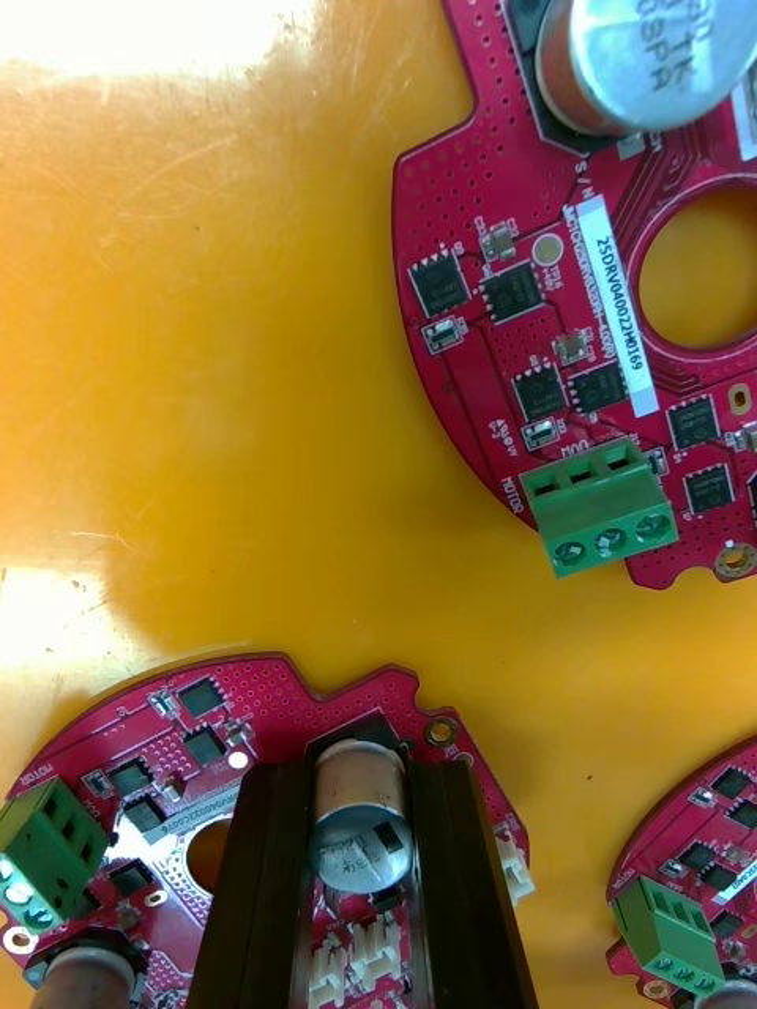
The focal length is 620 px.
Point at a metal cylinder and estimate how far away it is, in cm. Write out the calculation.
Pixel: (82, 975)
Edges: (44, 978), (133, 978)
Apparent span = 133 - 44 = 89 px
Real span ≈ 1.6 cm
Depth = focal length · real span / apparent span = 620 · 1.6 / 89 = 11.1 cm
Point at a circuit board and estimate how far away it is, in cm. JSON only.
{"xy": [519, 275], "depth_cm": 7.3}
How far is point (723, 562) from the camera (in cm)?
9.0
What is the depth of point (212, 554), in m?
0.09
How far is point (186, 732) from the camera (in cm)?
10.1
